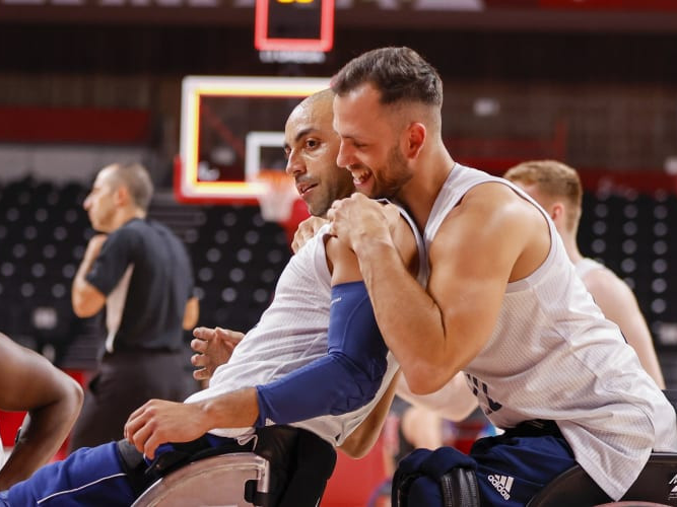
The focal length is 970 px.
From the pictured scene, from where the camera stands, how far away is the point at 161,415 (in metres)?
2.06

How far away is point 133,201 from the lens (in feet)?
16.1

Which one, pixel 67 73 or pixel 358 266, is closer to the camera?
pixel 358 266

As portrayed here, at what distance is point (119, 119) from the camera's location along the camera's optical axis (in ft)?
52.6

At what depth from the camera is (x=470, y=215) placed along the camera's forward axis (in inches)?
86.8

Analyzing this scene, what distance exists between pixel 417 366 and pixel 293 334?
1.25 ft

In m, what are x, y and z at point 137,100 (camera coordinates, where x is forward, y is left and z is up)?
(16.61, 3.43, 2.61)

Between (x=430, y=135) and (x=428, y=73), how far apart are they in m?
0.15

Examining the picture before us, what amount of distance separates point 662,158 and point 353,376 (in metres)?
14.9

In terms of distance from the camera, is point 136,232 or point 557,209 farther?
point 136,232

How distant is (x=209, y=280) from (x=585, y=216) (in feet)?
18.1

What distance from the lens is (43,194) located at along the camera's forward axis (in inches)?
580

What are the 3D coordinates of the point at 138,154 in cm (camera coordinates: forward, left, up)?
(1571, 323, 160)

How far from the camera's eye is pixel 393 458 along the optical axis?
7134 millimetres

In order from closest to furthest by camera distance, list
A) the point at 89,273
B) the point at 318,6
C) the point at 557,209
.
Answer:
the point at 557,209 → the point at 89,273 → the point at 318,6

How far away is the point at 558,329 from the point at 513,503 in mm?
418

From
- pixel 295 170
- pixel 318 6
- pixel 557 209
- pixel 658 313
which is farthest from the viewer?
pixel 658 313

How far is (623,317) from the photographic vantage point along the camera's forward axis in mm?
3519

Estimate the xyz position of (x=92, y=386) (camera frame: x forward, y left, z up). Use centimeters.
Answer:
(446, 113, -61)

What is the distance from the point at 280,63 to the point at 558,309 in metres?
14.3

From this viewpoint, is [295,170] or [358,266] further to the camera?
[295,170]

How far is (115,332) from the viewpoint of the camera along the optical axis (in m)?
4.57

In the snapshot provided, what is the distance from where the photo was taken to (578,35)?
16.4 m
